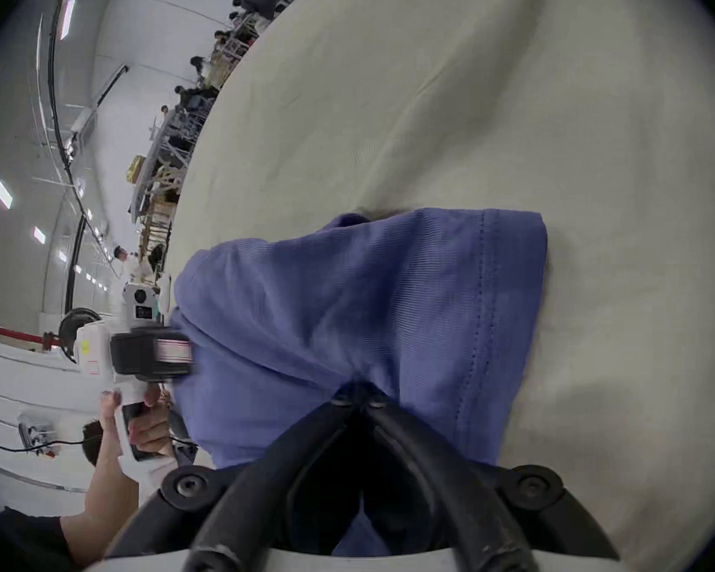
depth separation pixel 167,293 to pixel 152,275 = 261 centimetres
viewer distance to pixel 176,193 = 317 centimetres
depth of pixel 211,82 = 327 centimetres
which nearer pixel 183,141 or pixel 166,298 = pixel 166,298
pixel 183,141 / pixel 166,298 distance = 874 centimetres
